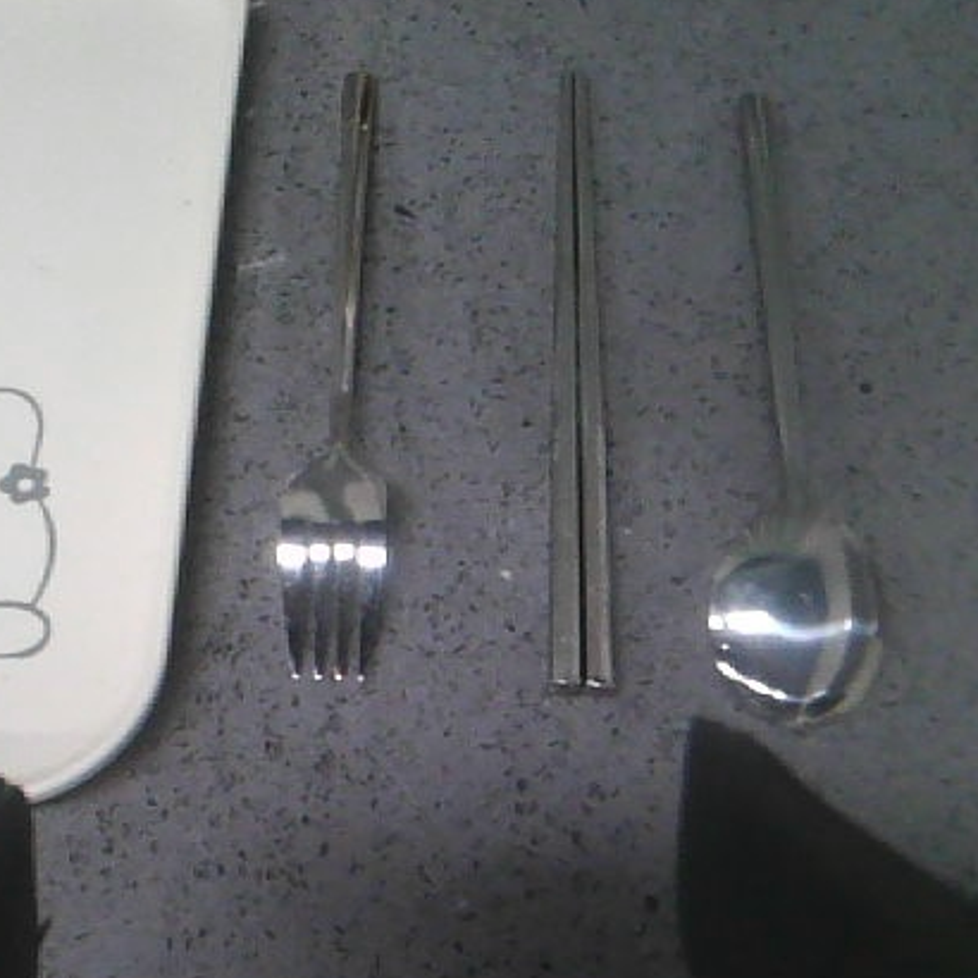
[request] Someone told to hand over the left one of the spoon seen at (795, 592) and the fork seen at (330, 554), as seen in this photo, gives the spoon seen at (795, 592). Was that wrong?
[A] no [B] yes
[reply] B
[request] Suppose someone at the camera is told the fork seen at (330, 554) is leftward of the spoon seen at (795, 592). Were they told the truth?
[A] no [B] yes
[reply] B
